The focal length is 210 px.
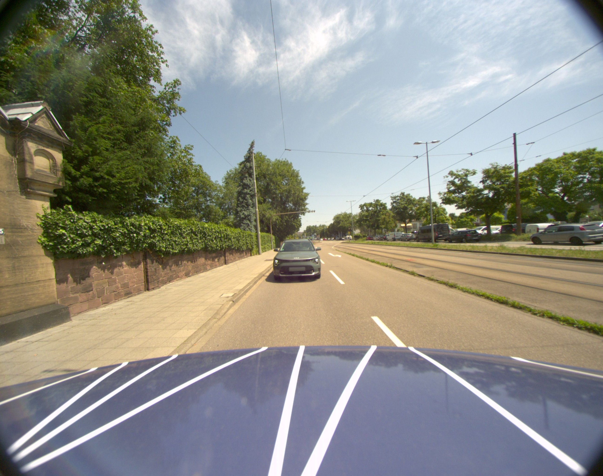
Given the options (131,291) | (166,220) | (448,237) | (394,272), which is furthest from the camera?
(448,237)

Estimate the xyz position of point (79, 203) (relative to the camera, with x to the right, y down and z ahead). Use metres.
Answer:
(-4.97, -0.83, 4.71)

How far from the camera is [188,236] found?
348 inches

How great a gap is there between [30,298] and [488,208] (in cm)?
3338

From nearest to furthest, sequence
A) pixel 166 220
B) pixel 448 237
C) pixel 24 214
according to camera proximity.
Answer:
pixel 24 214 → pixel 166 220 → pixel 448 237

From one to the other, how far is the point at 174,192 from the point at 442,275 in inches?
480

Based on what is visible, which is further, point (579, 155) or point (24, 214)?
point (579, 155)

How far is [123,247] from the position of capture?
563 cm

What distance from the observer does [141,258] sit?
6513 mm

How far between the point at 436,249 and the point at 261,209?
24585 millimetres

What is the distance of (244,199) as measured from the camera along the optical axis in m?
26.9

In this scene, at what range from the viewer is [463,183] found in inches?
1096

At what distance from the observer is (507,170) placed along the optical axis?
2362 cm

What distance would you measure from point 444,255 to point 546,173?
158 feet

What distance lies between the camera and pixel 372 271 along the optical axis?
378 inches

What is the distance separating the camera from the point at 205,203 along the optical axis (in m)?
29.9

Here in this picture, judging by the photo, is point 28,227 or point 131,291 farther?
point 131,291

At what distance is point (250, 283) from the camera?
7.76 m

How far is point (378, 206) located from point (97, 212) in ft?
225

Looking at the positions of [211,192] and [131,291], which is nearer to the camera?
[131,291]

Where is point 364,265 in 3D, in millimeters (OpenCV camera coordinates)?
(3359, 1356, 11565)

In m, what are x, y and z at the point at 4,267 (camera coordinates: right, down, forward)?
(-4.85, 0.44, 3.44)

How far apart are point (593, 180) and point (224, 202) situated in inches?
2513
